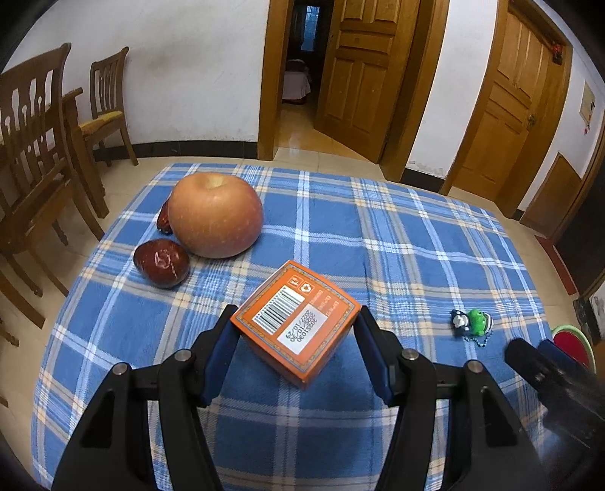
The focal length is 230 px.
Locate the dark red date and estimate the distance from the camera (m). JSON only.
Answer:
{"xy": [162, 263], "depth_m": 0.144}

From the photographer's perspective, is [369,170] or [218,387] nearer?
[218,387]

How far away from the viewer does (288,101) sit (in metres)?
2.670

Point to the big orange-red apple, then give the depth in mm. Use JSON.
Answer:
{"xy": [216, 215], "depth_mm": 148}

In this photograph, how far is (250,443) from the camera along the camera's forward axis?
0.318 feet

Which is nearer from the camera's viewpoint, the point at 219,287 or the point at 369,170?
the point at 219,287

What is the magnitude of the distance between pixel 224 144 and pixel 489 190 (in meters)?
2.291

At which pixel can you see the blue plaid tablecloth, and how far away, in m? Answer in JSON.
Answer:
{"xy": [397, 242], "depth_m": 0.221}

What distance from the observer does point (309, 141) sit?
1.797 meters

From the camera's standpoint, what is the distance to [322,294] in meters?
0.103

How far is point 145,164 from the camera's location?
1356mm

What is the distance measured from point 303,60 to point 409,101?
2592mm

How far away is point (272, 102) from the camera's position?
115.8cm

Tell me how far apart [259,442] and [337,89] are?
211.7 cm

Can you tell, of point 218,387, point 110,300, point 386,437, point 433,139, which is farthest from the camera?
point 433,139

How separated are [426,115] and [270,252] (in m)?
1.461

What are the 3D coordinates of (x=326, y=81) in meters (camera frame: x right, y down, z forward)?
(0.237, -1.477, 1.628)

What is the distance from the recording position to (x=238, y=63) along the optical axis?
38.06 inches

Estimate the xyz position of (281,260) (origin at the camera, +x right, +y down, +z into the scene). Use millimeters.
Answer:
(-15, 8, 191)

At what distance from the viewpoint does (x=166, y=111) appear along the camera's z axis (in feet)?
3.784
